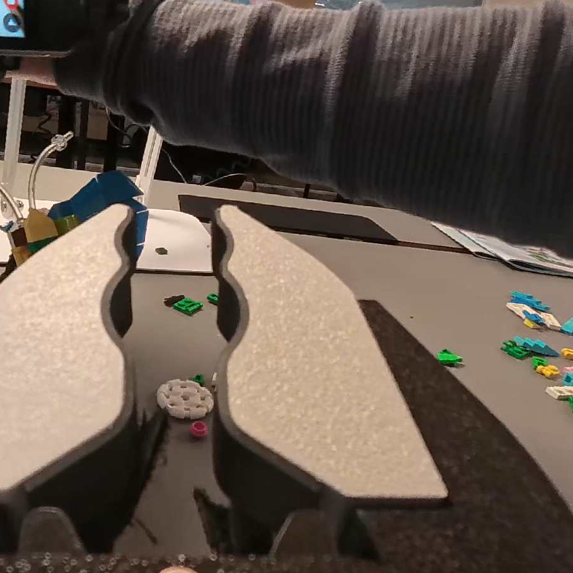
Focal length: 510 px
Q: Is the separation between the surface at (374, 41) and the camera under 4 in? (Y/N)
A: N.
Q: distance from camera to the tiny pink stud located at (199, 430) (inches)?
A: I'd estimate 9.2 in.
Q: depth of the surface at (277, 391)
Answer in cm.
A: I'd say 7.9 cm.
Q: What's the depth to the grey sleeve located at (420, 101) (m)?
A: The grey sleeve located at (420, 101) sits about 0.234 m away.
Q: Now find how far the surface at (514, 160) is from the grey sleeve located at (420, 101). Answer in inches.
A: It comes to 1.8 in.
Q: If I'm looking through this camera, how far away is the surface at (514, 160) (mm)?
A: 238 mm or so.
